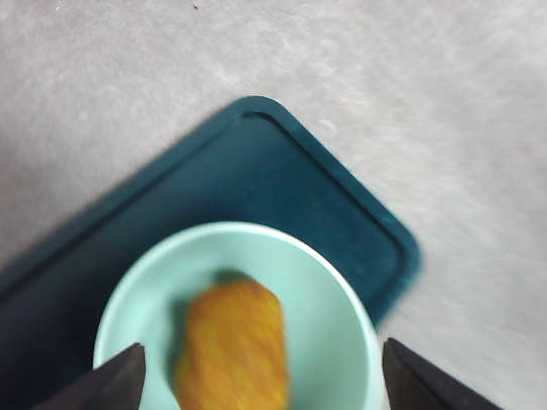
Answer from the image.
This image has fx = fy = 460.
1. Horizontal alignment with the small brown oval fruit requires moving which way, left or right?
left
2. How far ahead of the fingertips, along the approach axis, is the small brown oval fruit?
64 mm
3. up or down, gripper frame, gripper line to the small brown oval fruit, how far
down: 58 mm
